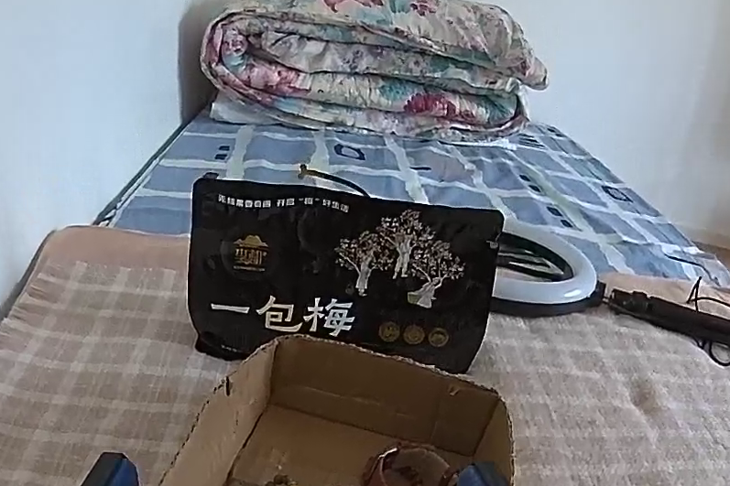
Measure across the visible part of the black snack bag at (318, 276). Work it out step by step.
Actual size ≈ 23.6 cm
Endpoints: (187, 264), (493, 293)
Apparent size = √((493 − 187)² + (293 − 264)²) = 307 px
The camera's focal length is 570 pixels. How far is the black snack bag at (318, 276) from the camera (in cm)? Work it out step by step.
Depth = focal length × actual size / apparent size = 570 × 23.6 / 307 = 43.8 cm
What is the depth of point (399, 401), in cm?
38.0
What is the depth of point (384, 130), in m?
1.158
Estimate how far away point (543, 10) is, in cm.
138.1
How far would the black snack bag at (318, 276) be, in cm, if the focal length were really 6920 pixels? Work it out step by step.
Depth = focal length × actual size / apparent size = 6920 × 23.6 / 307 = 532.0 cm
